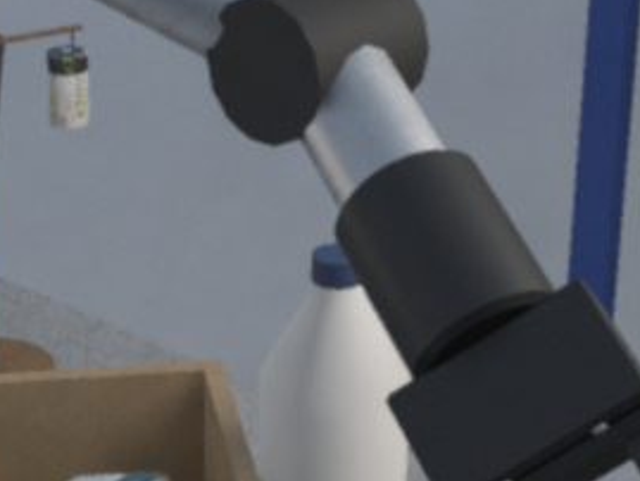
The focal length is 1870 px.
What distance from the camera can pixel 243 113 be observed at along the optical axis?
2.227 ft

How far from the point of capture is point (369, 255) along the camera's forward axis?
24.60 inches

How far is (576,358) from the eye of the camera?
0.591 meters

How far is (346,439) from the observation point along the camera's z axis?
3.519ft

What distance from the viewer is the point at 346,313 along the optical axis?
1071mm
